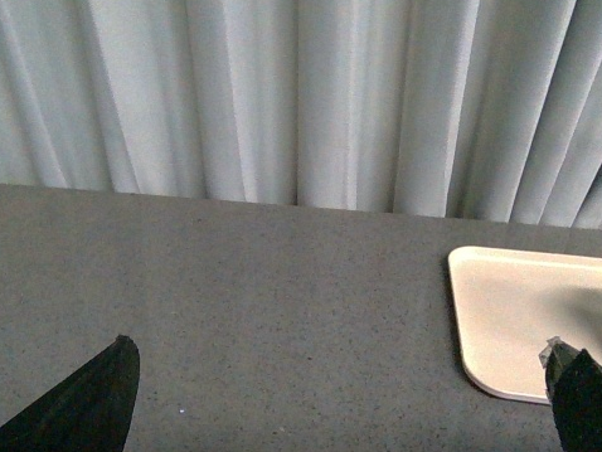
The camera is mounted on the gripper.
Distance of the plate at x=520, y=320 from the lens?
49.3 centimetres.
Are the camera and the point at x=74, y=88 more than 50 centimetres apart? Write 1 for yes and 0 for no.
1
Which of these is closer to the viewer: the point at x=323, y=118 or the point at x=203, y=380?
The point at x=203, y=380.
How far would I have to move to get from the plate at x=520, y=320 to the point at x=203, y=380 in a straight line?
31.1 centimetres.
distance camera the point at x=4, y=446
6.7 centimetres.
Could you work out the distance between the point at x=500, y=330 and the point at x=72, y=319?
41.5 centimetres.
Kindly provide the distance between the point at x=549, y=38 and the point at x=74, y=88.
58.2 centimetres.
